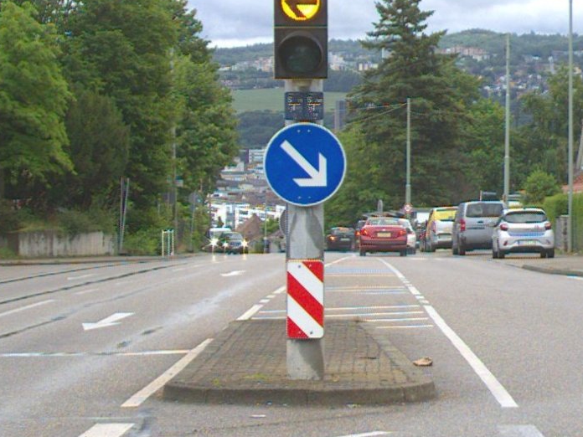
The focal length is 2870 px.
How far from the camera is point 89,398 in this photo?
2051 centimetres

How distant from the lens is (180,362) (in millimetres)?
24782

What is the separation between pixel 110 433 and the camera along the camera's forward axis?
57.1 ft

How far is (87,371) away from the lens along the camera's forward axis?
77.6 feet

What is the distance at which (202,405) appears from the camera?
20323 millimetres

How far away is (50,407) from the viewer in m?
19.8

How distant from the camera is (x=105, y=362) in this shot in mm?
24840
